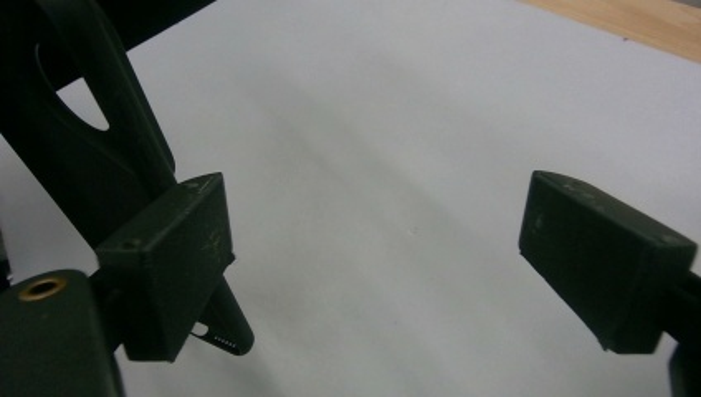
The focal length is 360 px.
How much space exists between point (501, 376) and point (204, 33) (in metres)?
0.452

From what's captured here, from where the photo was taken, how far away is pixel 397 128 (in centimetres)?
29.1

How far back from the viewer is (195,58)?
0.400 m

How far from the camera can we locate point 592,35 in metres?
0.306

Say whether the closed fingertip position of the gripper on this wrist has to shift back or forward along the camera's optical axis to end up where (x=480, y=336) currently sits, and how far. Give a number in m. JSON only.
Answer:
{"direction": "forward", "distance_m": 0.085}

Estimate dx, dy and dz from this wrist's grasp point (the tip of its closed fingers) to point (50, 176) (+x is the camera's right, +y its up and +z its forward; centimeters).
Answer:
(-12.2, 1.5, 2.2)

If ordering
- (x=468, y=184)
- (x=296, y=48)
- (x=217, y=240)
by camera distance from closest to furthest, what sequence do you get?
(x=217, y=240) < (x=468, y=184) < (x=296, y=48)

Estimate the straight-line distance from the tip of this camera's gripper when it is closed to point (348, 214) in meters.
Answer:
0.144

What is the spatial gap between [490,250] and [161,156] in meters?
0.188

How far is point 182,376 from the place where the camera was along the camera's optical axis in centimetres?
21.6

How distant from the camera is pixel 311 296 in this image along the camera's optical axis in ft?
0.746

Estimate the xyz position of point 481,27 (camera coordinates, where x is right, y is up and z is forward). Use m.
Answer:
(0.125, 0.162, 0.339)

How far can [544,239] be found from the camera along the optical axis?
0.297ft

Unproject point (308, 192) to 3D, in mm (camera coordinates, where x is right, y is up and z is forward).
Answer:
(-31, 4, 272)

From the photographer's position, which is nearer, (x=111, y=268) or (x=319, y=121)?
(x=111, y=268)

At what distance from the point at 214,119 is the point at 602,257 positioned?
1.084 feet

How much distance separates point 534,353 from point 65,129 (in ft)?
0.757

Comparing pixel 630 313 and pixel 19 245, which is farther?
pixel 19 245

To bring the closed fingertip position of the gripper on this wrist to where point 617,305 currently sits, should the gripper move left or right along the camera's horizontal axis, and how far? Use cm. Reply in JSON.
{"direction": "right", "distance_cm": 4.4}

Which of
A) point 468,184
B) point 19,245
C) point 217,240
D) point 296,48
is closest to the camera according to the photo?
point 217,240

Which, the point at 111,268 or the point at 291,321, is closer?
the point at 111,268

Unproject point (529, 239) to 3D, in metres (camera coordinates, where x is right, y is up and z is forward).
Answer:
(0.048, -0.011, 0.096)

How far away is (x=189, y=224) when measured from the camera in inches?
3.05

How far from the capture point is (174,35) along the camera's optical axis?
43.7 cm

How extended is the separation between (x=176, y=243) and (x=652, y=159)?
28.7 centimetres

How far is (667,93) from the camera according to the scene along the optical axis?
0.855 ft

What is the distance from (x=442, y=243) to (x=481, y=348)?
6.5 cm
